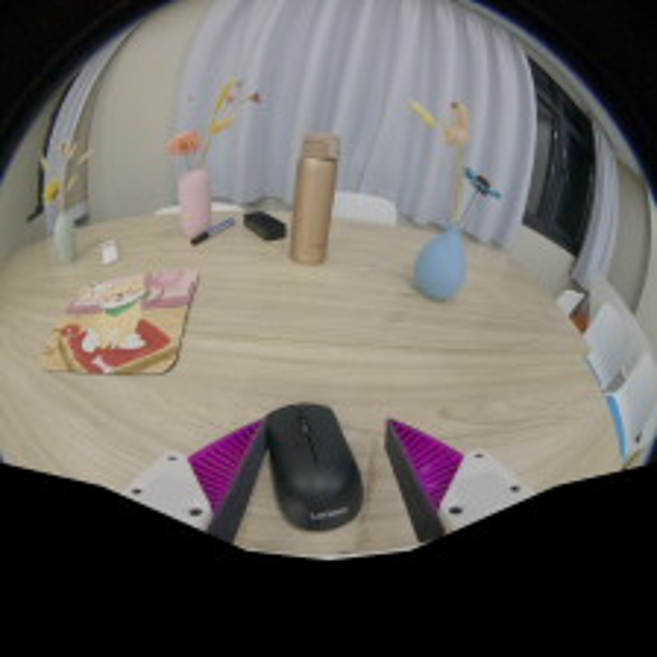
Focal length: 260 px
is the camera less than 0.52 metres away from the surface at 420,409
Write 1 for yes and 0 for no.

1

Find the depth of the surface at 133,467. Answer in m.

0.136 metres

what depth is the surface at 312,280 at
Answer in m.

0.385 metres

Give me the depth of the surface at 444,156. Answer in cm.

80.0 centimetres

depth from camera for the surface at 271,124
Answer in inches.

29.4 inches

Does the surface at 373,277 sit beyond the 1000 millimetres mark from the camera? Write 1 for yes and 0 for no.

0

